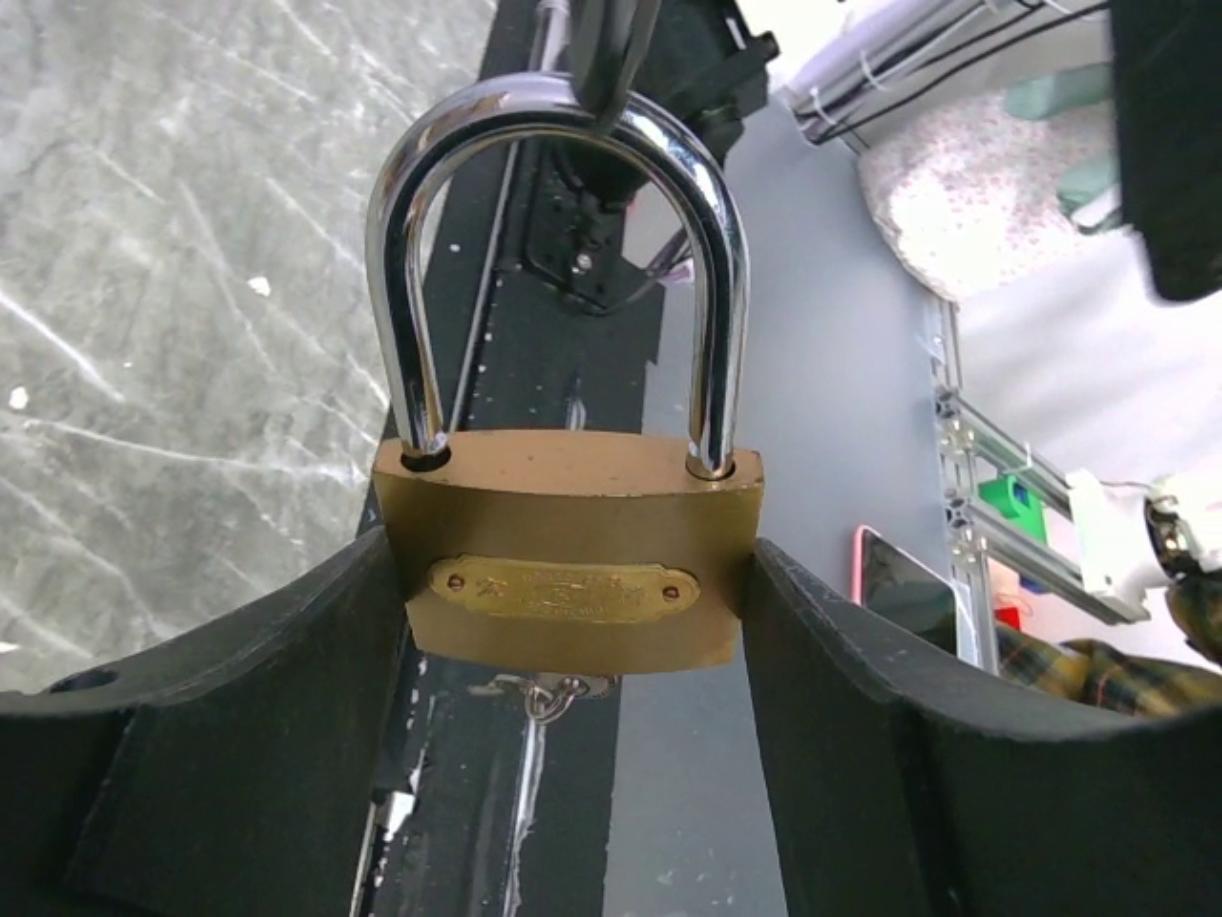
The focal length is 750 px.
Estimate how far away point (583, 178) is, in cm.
47.6
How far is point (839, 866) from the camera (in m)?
0.083
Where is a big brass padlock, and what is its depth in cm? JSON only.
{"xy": [587, 553], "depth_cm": 12.9}
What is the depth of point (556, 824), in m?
0.357
